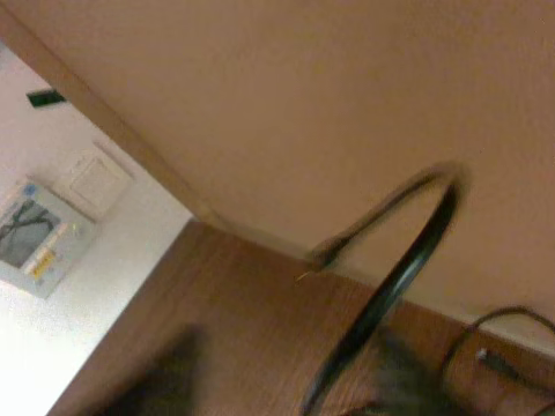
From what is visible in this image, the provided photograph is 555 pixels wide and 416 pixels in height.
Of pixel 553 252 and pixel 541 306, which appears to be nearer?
pixel 553 252

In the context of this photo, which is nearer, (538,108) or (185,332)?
(538,108)

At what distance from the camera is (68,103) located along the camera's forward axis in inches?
20.13

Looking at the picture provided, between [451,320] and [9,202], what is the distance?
565mm

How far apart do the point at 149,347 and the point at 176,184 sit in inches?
10.47

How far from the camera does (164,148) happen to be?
52.9cm

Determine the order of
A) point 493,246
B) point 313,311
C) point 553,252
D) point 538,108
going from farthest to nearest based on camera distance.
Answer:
point 313,311 > point 493,246 > point 553,252 > point 538,108

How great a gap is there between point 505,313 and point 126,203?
1.788 feet

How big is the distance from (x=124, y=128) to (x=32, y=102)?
0.11 meters

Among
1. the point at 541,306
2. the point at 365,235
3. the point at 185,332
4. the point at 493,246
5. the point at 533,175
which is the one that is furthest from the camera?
the point at 185,332

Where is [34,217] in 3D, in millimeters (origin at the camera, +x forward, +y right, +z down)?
(506, -323, 13)

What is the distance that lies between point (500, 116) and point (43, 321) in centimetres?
62.5

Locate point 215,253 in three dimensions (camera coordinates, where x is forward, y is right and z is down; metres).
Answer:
(0.648, -0.105, 0.078)

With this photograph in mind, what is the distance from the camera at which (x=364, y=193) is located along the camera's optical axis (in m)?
0.33

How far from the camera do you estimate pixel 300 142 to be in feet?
1.05

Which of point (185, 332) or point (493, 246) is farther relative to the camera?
point (185, 332)

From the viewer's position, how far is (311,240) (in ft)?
1.67

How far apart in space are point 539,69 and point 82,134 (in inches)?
21.36

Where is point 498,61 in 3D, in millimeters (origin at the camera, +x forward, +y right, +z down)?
(164, 100, -66)

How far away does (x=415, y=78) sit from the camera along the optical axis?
19.7cm

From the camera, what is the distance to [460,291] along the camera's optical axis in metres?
0.39

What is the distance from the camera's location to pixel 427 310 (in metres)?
0.46

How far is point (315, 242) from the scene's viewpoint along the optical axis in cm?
50.5
